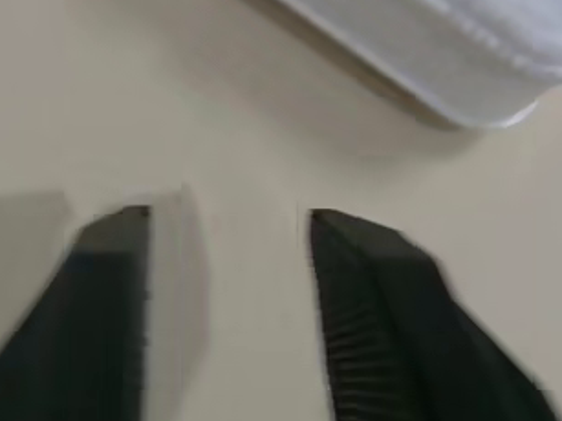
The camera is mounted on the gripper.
Operator: Would you say the point at [194, 140] lies more than 18 centimeters from where the camera is? (yes/no)
Robot: no
Operator: I want to know how far the point at [194, 140] is from the point at [4, 381]. (Unit: centimetres) Number only.
Robot: 7.6
Operator: The point at [434, 291] and the point at [350, 172]: which is further from the camera?
Robot: point at [350, 172]
Operator: I want to know how far the point at [238, 33] is from the camera. (Unit: centimetres) Number only.
Robot: 14.6
Operator: Of the two, the point at [4, 381] and the point at [260, 52], which is closest to the camera?
Robot: point at [4, 381]
